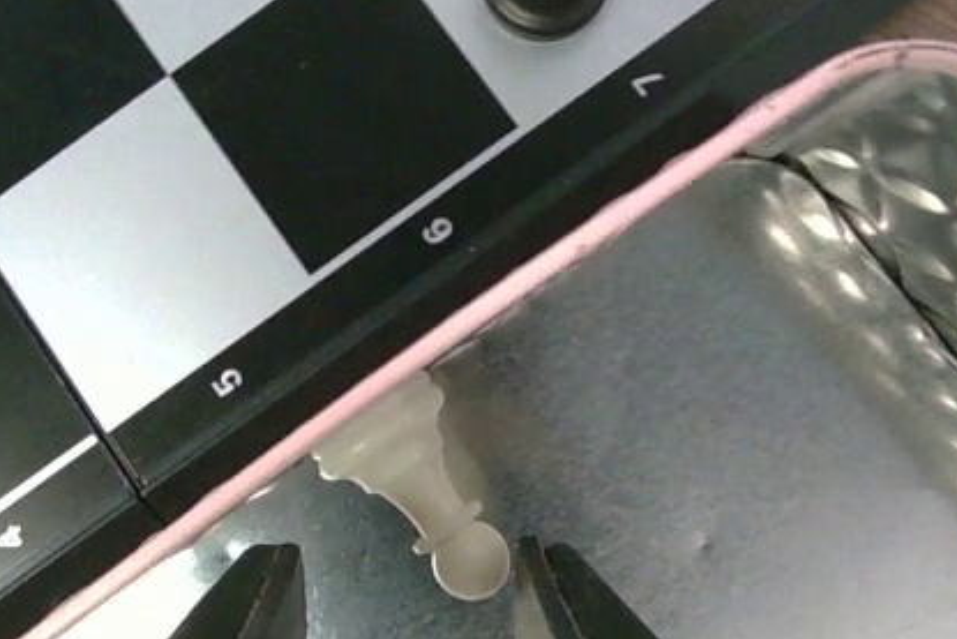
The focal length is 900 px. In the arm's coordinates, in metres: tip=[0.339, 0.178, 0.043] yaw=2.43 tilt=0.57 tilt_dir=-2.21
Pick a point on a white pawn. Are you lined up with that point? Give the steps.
White pawn: at (383, 450)
Where the gripper would land: (414, 561)
Gap right in the image ≈ -0.004 m
Gap up in the image ≈ 0.014 m
Image right, in the arm's axes = (cos(yaw), sin(yaw)) = (cos(2.43), sin(2.43)) = (-0.757, 0.653)
Image up, in the arm's axes = (-sin(yaw), cos(yaw)) = (-0.653, -0.757)
Move = gap right * image right + gap up * image up = -0.004 * (-0.757, 0.653) + 0.014 * (-0.653, -0.757) = (-0.006, -0.013) m
New position = tip + move = (0.339, 0.178) + (-0.006, -0.013) = (0.333, 0.165) m
Distance to move = sqrt((-0.006)^2 + (-0.013)^2) = 0.014 m
Lined up (within 0.02 m)? 0.014 < 0.02, so yes
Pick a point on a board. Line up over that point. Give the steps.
Board: at (102, 111)
Where the gripper would land: (414, 561)
Gap right in the image ≈ -0.040 m
Gap up in the image ≈ 0.057 m
Image right, in the arm's axes = (cos(yaw), sin(yaw)) = (cos(2.43), sin(2.43)) = (-0.757, 0.653)
Image up, in the arm's axes = (-sin(yaw), cos(yaw)) = (-0.653, -0.757)
Move = gap right * image right + gap up * image up = -0.040 * (-0.757, 0.653) + 0.057 * (-0.653, -0.757) = (-0.007, -0.069) m
New position = tip + move = (0.339, 0.178) + (-0.007, -0.069) = (0.332, 0.109) m
Distance to move = sqrt((-0.007)^2 + (-0.069)^2) = 0.069 m
Lined up already (within 0.02 m)? 0.069 >= 0.02, so no
